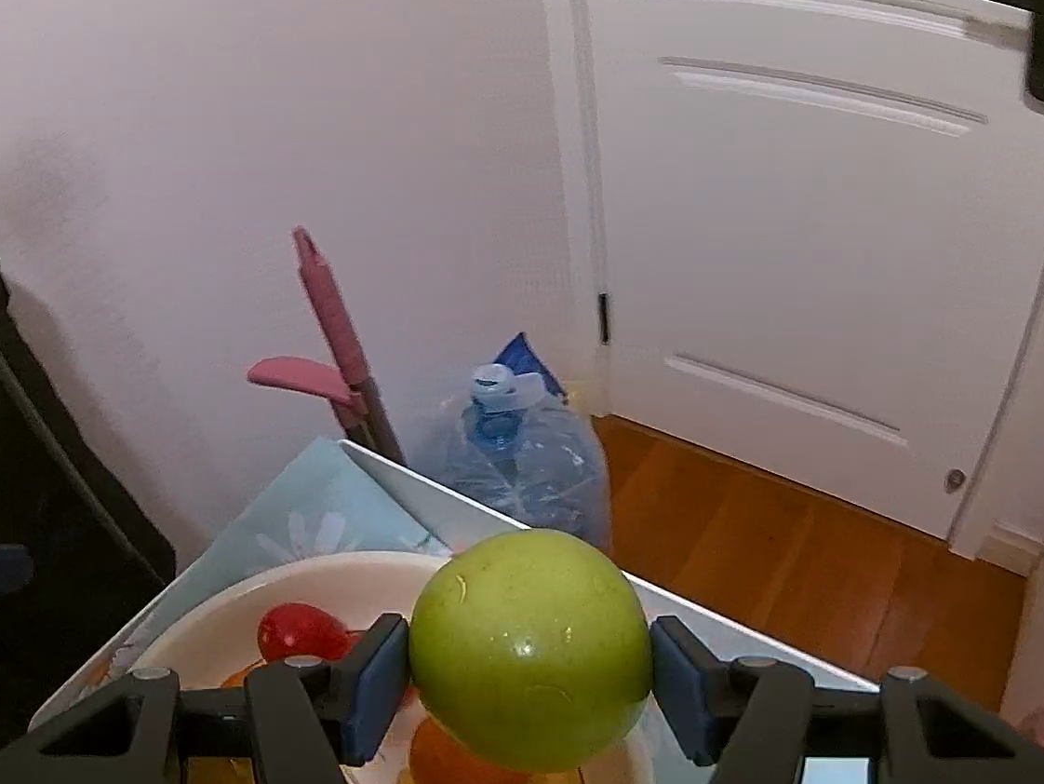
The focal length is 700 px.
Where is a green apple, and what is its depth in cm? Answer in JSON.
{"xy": [527, 633], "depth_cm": 11.8}
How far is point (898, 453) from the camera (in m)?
1.115
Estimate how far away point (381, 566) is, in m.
0.261
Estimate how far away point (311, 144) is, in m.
0.742
